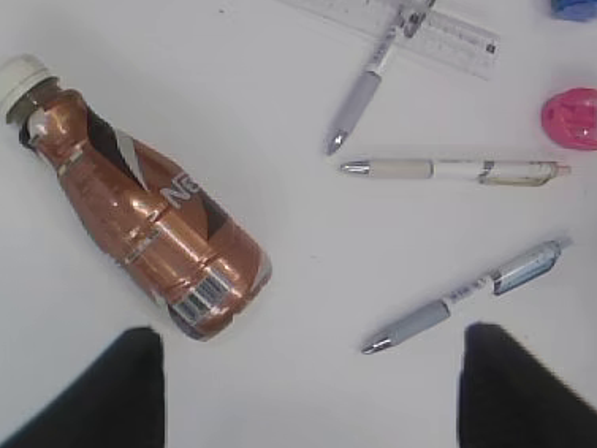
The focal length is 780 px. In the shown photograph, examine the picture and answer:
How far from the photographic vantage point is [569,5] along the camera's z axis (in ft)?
1.54

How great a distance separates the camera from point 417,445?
45.3 centimetres

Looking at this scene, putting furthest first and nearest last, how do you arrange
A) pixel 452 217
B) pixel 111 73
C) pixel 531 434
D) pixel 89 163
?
pixel 452 217
pixel 111 73
pixel 89 163
pixel 531 434

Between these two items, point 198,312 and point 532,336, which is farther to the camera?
point 532,336

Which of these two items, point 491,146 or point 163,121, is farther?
point 491,146

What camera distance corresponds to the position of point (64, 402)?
0.10 meters

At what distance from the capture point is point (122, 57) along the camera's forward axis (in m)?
0.42

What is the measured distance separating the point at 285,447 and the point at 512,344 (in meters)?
0.34

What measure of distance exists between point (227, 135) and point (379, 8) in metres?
0.12

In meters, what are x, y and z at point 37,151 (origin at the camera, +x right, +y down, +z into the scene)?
(-0.127, -0.036, 0.378)

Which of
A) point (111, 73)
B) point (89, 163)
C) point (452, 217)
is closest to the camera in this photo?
point (89, 163)

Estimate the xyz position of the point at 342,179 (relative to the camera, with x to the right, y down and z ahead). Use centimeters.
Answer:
(2.6, -2.6, 45.2)

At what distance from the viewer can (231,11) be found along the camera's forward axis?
0.44 meters

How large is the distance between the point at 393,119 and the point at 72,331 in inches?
8.54

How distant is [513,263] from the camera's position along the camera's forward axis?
0.47 metres

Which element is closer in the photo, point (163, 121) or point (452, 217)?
point (163, 121)

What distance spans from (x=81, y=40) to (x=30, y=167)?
0.244 ft

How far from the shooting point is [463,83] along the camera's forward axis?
47.4 centimetres

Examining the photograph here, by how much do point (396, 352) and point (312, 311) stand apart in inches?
2.17

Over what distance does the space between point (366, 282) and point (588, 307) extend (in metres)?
0.14

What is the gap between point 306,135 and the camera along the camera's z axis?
1.470 feet

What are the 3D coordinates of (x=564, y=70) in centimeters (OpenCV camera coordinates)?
(16.9, -9.8, 49.2)

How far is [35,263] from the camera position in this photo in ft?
1.34
